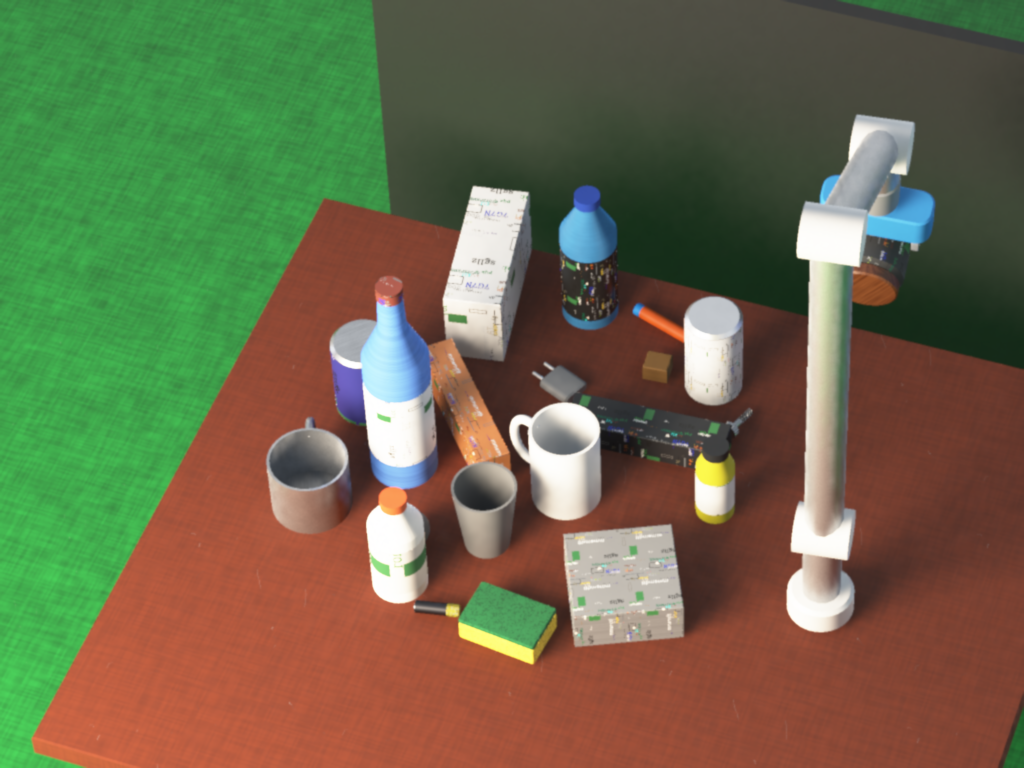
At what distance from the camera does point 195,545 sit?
4239 mm

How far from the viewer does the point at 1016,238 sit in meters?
4.52

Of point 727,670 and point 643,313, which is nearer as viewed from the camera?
point 727,670

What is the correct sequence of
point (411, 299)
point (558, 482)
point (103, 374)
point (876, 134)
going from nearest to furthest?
point (876, 134) < point (558, 482) < point (411, 299) < point (103, 374)

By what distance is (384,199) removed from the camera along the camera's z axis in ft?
18.19

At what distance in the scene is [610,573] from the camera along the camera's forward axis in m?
4.12

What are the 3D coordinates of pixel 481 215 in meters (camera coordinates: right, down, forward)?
(-0.036, -0.197, 4.419)

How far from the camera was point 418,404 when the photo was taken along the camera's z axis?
4.18 meters

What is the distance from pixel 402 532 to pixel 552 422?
24.2cm

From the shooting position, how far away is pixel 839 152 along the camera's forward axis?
4.51 meters

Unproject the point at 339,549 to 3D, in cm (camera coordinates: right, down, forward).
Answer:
(-19.3, 18.5, 422.8)

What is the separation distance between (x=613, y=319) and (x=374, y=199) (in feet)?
3.84

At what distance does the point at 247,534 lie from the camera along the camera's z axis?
424.6cm

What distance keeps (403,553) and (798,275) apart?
0.82 metres

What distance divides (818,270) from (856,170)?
158 millimetres

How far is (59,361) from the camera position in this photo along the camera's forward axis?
5360 millimetres

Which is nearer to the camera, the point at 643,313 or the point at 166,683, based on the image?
the point at 166,683

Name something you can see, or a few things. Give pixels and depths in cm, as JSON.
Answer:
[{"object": "box", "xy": [651, 430], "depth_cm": 427.7}, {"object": "sponge", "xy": [507, 622], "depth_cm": 411.3}]
